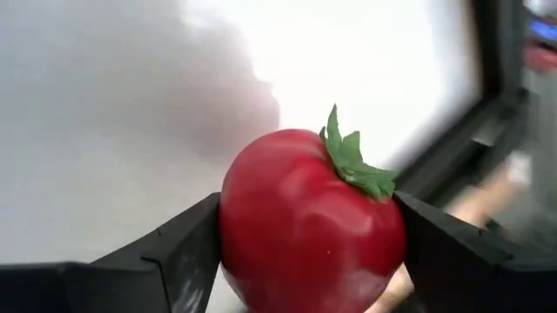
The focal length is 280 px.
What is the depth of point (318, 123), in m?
0.16
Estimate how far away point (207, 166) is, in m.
0.14
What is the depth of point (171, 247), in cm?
6.5
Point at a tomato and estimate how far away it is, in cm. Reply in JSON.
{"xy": [314, 236], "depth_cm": 7.1}
